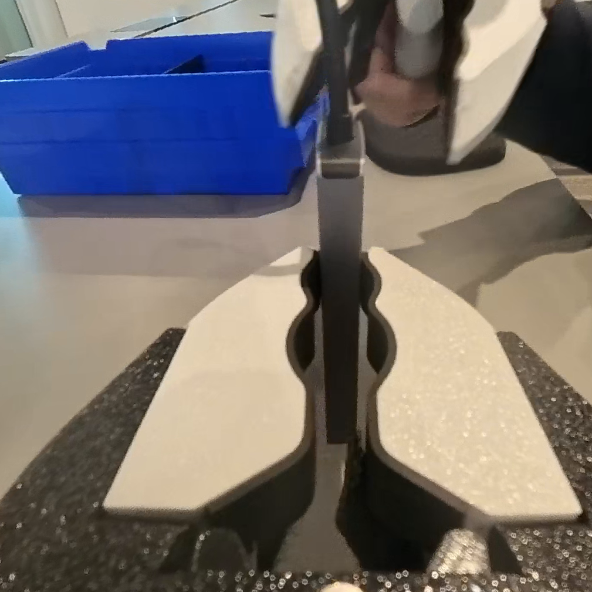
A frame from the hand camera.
- Camera distance of the surface at (x=239, y=168)?
- 40 cm
- What's the length of the vector from the surface at (x=203, y=223) to the surface at (x=301, y=425)?
- 33 cm
- What's the distance from my viewpoint to the surface at (x=118, y=338)?
- 28 cm
- Between the surface at (x=301, y=425) and the surface at (x=203, y=223), which is at greater depth?
- the surface at (x=203, y=223)
- How far into the scene is the surface at (x=278, y=528), counting from the camera?
- 8 cm
- What's the distance from my viewpoint to the surface at (x=479, y=284)?
- 28 cm
